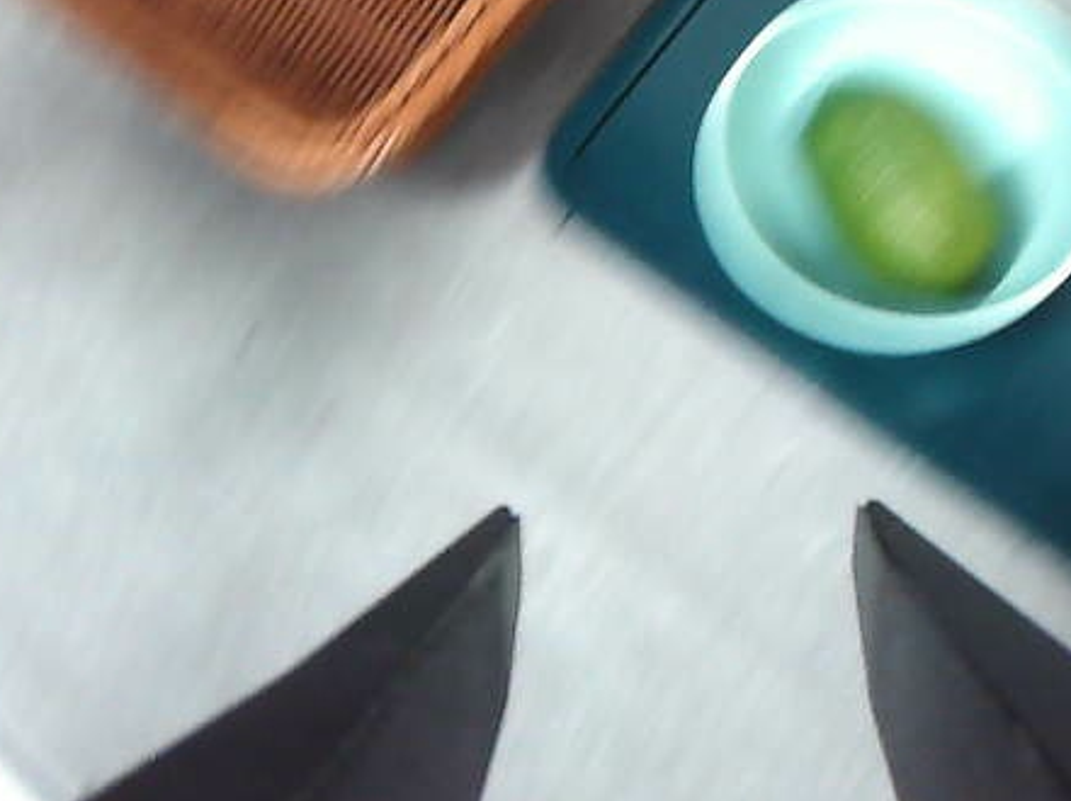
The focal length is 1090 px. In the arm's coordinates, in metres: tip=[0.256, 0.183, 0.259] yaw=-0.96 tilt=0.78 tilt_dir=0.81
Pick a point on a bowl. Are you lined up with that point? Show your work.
Bowl: pixel (1028, 64)
Spot straight below the gripper: (817, 665)
Gap right in the image ≈ 0.075 m
Gap up in the image ≈ 0.175 m
Image right, in the arm's axes = (cos(yaw), sin(yaw)) = (cos(-0.96), sin(-0.96)) = (0.574, -0.819)
Image up, in the arm's axes = (-sin(yaw), cos(yaw)) = (0.819, 0.574)
Move = gap right × image right + gap up × image up = 0.075 × (0.574, -0.819) + 0.175 × (0.819, 0.574) = (0.186, 0.039) m
Target = tip + move = (0.256, 0.183) + (0.186, 0.039) = (0.442, 0.222) m
Length of the move = √(0.186² + 0.039²) = 0.190 m
Lined up (within 0.02 m)? 0.190 ≥ 0.02, so no
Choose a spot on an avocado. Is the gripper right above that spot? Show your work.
Avocado: pixel (904, 192)
Spot straight below the gripper: (817, 665)
Gap right in the image ≈ 0.034 m
Gap up in the image ≈ 0.129 m
Image right, in the arm's axes = (cos(yaw), sin(yaw)) = (cos(-0.96), sin(-0.96)) = (0.574, -0.819)
Image up, in the arm's axes = (-sin(yaw), cos(yaw)) = (0.819, 0.574)
Move = gap right × image right + gap up × image up = 0.034 × (0.574, -0.819) + 0.129 × (0.819, 0.574) = (0.125, 0.046) m
Target = tip + move = (0.256, 0.183) + (0.125, 0.046) = (0.381, 0.229) m
Length of the move = √(0.125² + 0.046²) = 0.133 m
Lined up (within 0.02 m)? 0.133 ≥ 0.02, so no
